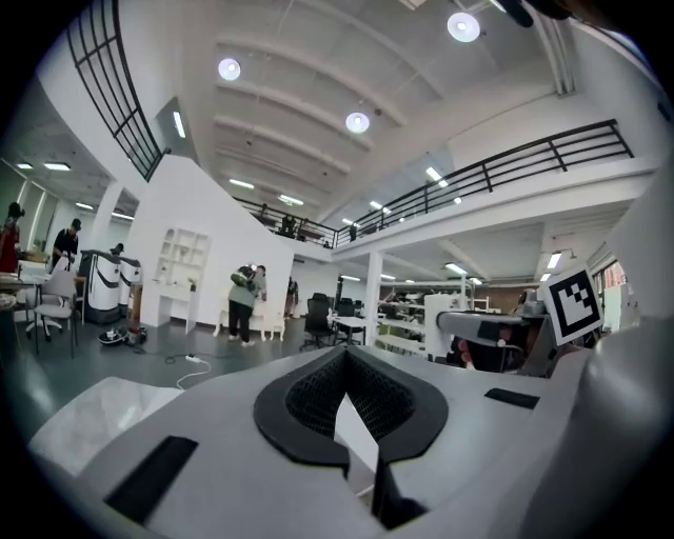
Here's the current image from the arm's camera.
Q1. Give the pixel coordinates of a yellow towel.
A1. I can't answer that: there isn't a yellow towel in the photo.

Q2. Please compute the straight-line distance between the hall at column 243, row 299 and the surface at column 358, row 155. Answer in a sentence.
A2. Measured point to point, the hall at column 243, row 299 and the surface at column 358, row 155 are 6.55 m apart.

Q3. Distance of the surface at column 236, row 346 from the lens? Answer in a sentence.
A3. The distance between the lens and the surface at column 236, row 346 is 2.46 m.

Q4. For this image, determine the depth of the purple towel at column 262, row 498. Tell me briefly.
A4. I don't see a purple towel.

